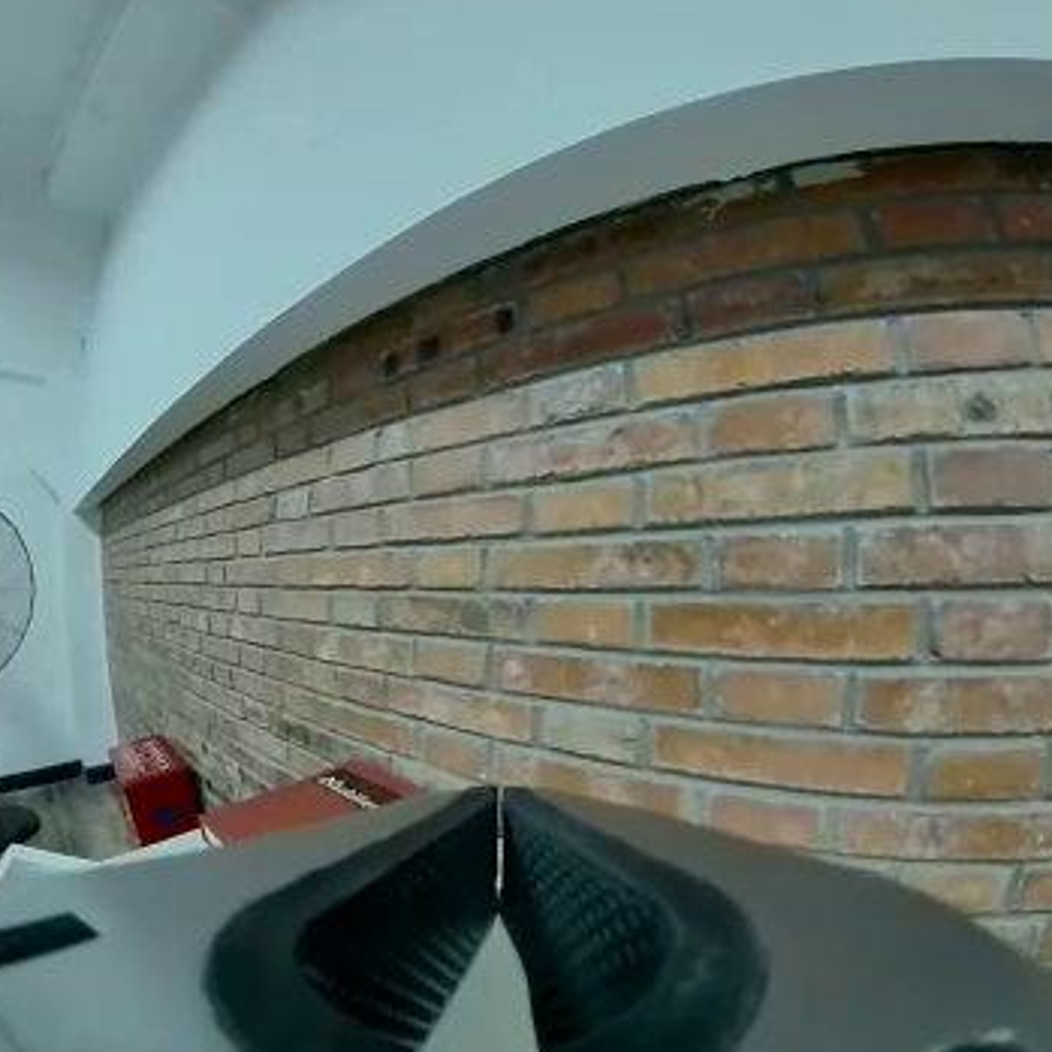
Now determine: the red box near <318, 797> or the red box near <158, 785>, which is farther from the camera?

the red box near <158, 785>

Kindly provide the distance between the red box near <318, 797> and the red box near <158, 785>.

887 mm

